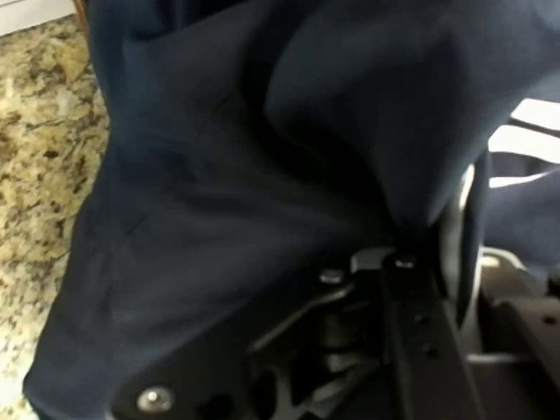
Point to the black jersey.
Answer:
(308, 98)

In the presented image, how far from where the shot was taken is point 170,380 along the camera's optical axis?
3.61 inches

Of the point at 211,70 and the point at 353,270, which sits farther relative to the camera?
the point at 211,70

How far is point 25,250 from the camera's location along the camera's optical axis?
1.140ft

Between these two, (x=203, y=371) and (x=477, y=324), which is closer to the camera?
(x=203, y=371)

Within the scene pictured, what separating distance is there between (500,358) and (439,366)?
0.019 meters

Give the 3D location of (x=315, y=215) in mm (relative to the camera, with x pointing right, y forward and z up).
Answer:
(10, 146, -1)

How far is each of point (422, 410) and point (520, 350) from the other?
0.036 meters

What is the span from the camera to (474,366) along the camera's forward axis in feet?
0.303

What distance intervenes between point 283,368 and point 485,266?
0.175 ft

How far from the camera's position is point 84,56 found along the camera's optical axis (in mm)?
344

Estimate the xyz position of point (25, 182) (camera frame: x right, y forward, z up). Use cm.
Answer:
(-15.8, 34.7, 1.8)

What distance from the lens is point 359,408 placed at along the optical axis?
86 millimetres

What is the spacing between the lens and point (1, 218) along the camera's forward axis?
0.348 m

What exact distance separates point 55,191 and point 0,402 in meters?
0.135

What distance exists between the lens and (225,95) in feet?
0.507

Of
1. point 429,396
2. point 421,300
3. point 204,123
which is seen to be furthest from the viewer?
point 204,123

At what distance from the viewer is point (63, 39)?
34.5 centimetres
